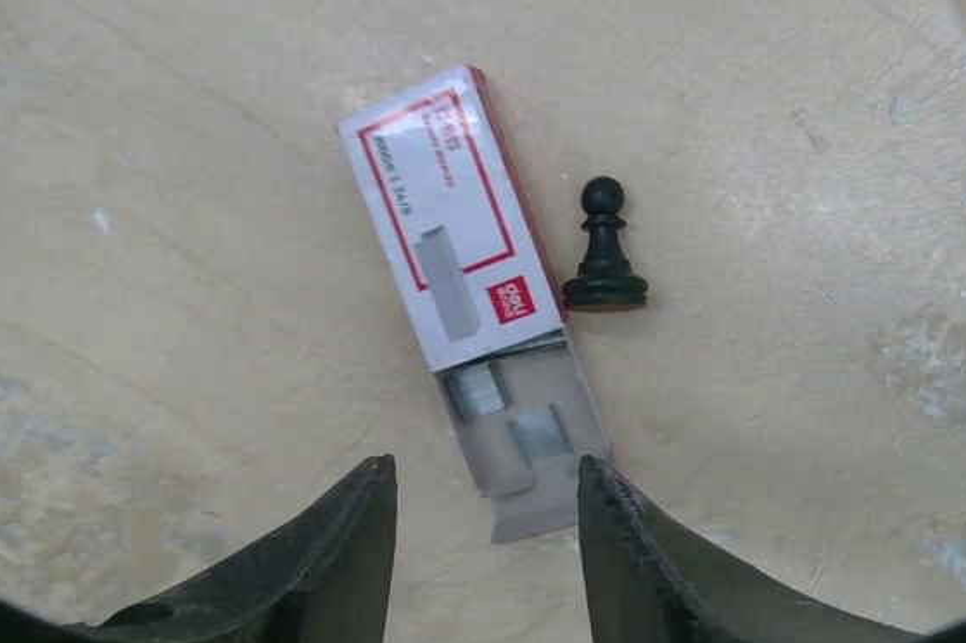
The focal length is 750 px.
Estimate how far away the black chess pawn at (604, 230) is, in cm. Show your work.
Actual size ≈ 3.3 cm
Opposite edges: (604, 177), (604, 310)
Apparent size = 310 - 177 = 133 px
Depth = focal length * actual size / apparent size = 750 * 3.3 / 133 = 18.6 cm
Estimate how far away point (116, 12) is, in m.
0.207
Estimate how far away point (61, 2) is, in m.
0.210
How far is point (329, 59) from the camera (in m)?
0.198
